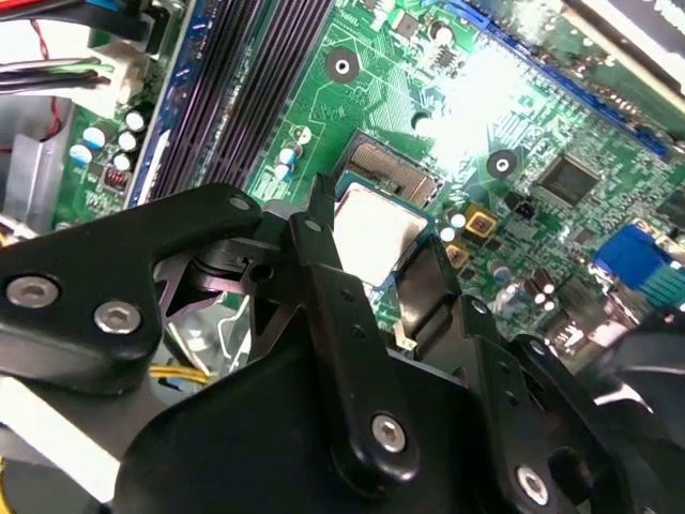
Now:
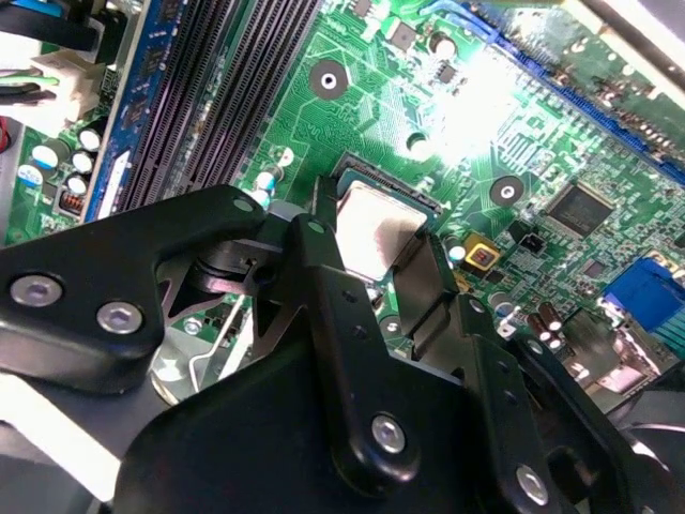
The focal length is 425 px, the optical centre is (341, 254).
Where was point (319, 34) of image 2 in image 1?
[334, 25]
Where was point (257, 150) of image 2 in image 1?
[279, 130]
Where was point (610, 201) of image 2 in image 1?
[596, 172]
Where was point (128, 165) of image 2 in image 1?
[167, 144]
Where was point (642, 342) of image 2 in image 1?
[629, 302]
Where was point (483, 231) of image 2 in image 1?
[481, 202]
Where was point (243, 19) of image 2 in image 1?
[268, 13]
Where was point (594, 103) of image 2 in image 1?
[574, 80]
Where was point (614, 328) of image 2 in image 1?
[605, 293]
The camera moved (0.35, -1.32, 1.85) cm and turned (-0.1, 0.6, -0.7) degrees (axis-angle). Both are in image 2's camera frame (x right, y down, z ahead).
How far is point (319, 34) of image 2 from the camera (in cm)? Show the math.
In image 1: (334, 25)
Lens distortion: small
With the camera's turn undone = (334, 25) rotated by (0.1, -0.6, 0.7) degrees = (332, 24)
Shift in x = 332 − 319 = 13 px
Pixels from centre = 332 − 341 = -9 px
Depth = (focal length × move right − pixels from centre × move ahead) / shift = (425 × 0.35 − (-9) × 1.85) / 13 = (148.75 − (-16.65)) / 13 = 165.4 / 13 = 12.7 cm
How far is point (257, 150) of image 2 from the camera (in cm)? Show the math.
In image 1: (279, 130)
Lens distortion: small
With the camera's turn undone = (279, 130) rotated by (0.1, -0.6, 0.7) degrees = (276, 128)
Shift in y = 128 − 150 = -22 px
Pixels from centre = 128 − 254 = -126 px
Depth = (focal length × move down − pixels from centre × move ahead) / shift = (425 × (-1.32) − (-126) × 1.85) / (-22) = (-561 − (-233.1)) / (-22) = -327.9 / (-22) = 14.9 cm
